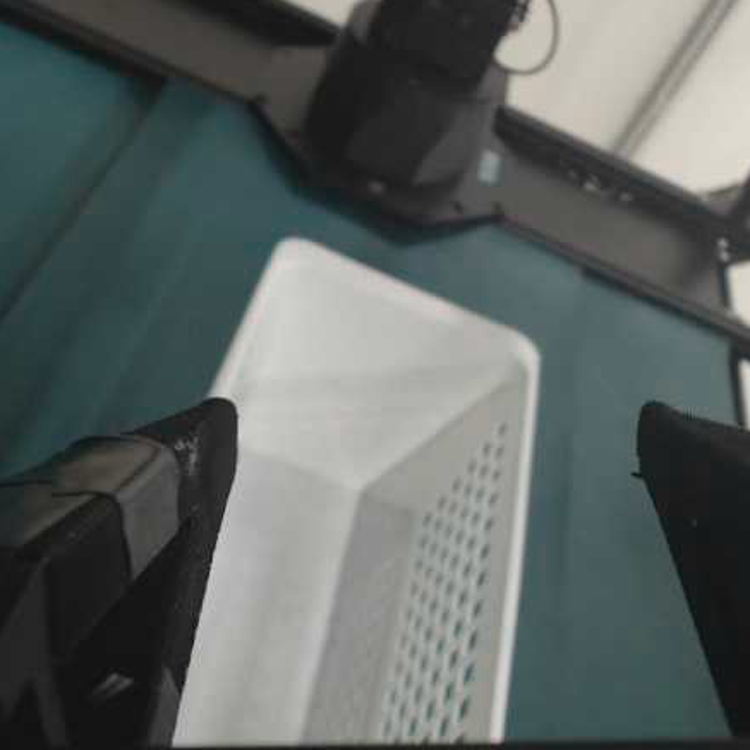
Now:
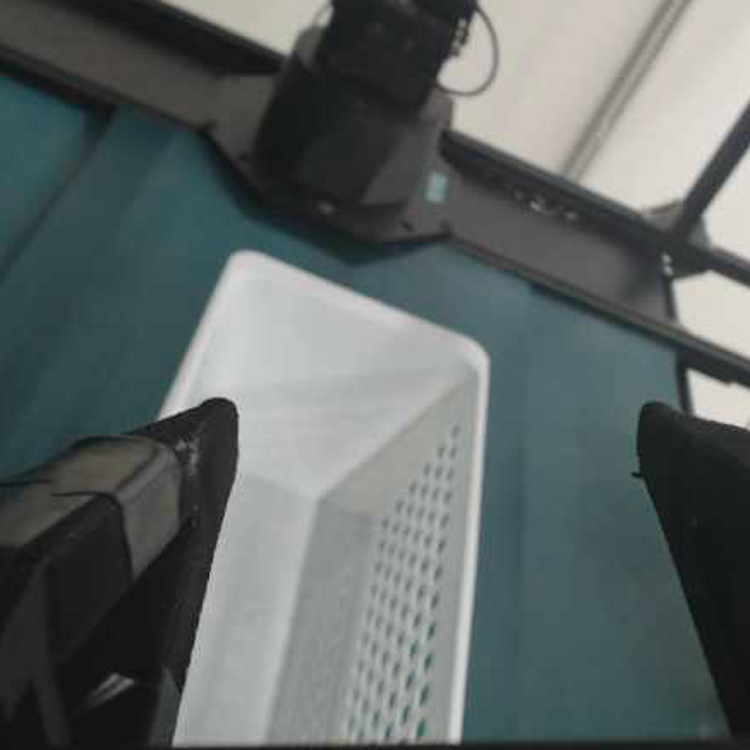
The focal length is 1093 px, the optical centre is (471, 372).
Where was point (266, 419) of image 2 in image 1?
[308, 408]
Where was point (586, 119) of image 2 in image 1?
[643, 93]
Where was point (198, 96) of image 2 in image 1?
[249, 69]
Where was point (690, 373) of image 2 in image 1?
[744, 364]
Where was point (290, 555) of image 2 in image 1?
[331, 548]
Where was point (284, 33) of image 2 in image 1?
[338, 4]
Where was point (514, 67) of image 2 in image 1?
[570, 39]
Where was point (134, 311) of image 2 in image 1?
[179, 292]
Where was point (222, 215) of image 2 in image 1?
[270, 193]
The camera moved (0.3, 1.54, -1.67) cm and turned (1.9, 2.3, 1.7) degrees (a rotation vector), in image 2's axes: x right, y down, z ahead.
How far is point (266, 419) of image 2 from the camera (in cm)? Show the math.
In image 1: (308, 408)
Lens distortion: small
Without the rotation = (308, 408) rotated by (-1.9, -2.3, -1.7) degrees = (264, 450)
Shift in y = 450 - 419 = 31 px
Pixels from centre = 450 - 372 = 78 px
Depth = (focal length * move down - pixels from centre * move ahead) / shift = (1093 * 1.54 - 78 * (-1.67)) / 31 = (1683.22 - (-130.26)) / 31 = 1813.48 / 31 = 58.5 cm
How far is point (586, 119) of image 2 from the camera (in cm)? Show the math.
In image 1: (643, 93)
Lens distortion: small
Without the rotation = (643, 93) rotated by (-1.9, -2.3, -1.7) degrees = (589, 128)
Shift in y = 128 - 119 = 9 px, too small to triangulate
Depth ≈ 146.4 cm
